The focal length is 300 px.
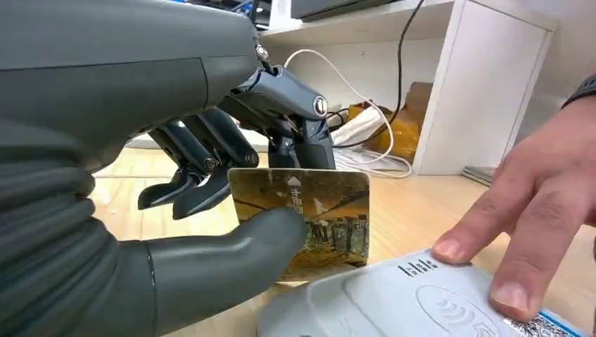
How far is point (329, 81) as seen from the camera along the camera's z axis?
0.839 metres

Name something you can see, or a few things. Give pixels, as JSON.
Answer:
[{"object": "gold card", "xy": [319, 214]}]

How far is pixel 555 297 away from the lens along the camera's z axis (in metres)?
0.202
